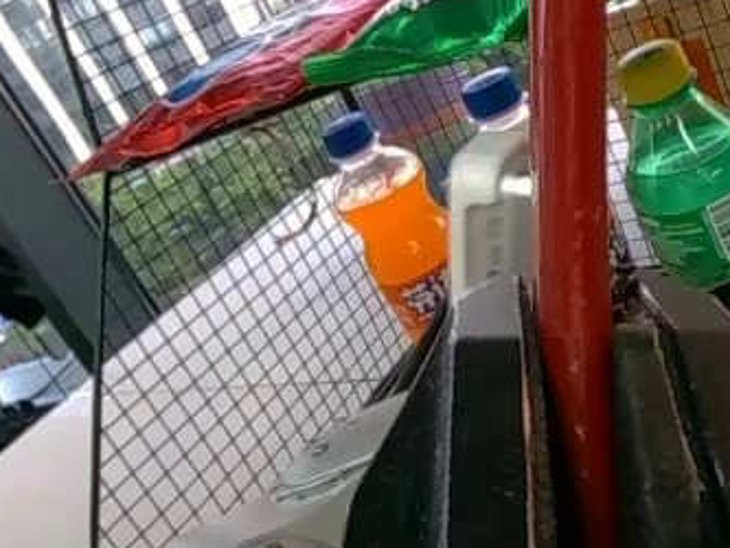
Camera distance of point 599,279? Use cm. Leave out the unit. 7.3
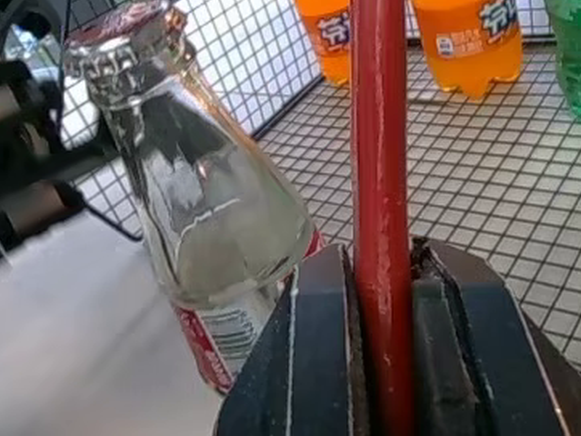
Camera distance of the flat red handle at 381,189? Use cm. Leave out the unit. 7.7
